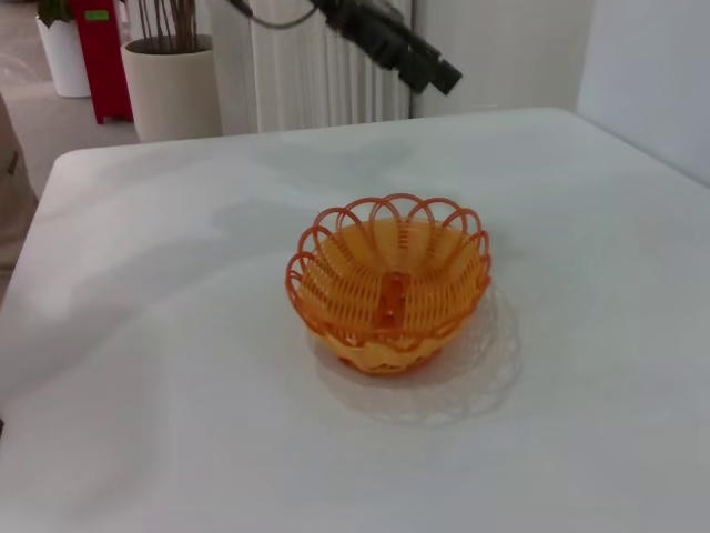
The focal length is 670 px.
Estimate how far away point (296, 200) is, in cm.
59.5
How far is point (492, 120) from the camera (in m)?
0.786
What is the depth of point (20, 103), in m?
2.802
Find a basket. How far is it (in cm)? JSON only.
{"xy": [391, 258], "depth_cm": 45.6}
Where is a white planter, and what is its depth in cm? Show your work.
Position in the image: (171, 88)
Opposite edges: (130, 94), (215, 83)
Size in pixels = √((215 - 130)² + (94 - 83)²) = 86 px
Actual size ≈ 24.4 cm
Depth = focal length × actual size / size in pixels = 670 × 24.4 / 86 = 190.1 cm
